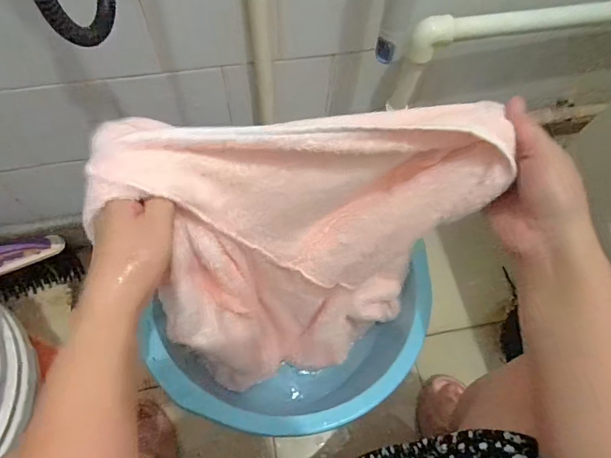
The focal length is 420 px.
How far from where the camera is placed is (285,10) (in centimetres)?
49.7

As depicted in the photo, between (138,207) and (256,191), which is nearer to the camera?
(138,207)

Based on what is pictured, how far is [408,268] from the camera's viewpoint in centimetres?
53.2

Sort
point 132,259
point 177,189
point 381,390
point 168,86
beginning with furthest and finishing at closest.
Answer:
point 168,86 → point 381,390 → point 177,189 → point 132,259

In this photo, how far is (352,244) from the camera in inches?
15.84

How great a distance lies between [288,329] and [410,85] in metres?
0.374

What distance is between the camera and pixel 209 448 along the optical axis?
752 millimetres

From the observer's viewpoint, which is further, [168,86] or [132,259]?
[168,86]

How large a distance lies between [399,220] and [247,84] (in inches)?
12.64

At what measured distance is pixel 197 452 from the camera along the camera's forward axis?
746 mm

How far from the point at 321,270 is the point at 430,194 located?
0.462 ft

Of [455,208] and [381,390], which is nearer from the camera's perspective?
[455,208]

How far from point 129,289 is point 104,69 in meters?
0.367

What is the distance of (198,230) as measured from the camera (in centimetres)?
36.5

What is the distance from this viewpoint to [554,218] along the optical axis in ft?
0.976

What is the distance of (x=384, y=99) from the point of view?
2.047ft

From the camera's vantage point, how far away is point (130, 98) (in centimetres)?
57.9

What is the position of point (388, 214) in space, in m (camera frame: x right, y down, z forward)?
(0.074, -0.013, 0.373)

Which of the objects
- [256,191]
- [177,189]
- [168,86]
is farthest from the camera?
[168,86]

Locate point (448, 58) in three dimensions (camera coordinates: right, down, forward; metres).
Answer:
(0.229, -0.272, 0.670)

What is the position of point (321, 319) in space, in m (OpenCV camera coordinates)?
(0.020, 0.110, 0.507)

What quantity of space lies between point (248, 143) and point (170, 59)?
0.292 metres

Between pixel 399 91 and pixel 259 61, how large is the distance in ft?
0.675
